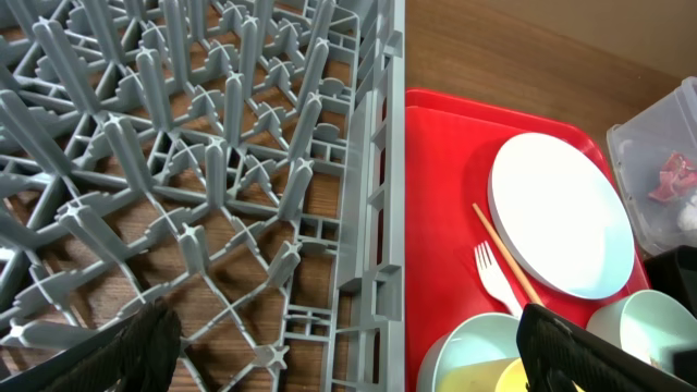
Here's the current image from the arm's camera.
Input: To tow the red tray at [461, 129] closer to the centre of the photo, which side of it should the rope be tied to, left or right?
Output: left
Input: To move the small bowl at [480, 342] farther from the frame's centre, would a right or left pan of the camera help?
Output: left
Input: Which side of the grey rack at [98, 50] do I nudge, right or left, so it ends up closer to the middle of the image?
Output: left
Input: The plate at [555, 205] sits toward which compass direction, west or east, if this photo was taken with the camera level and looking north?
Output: east
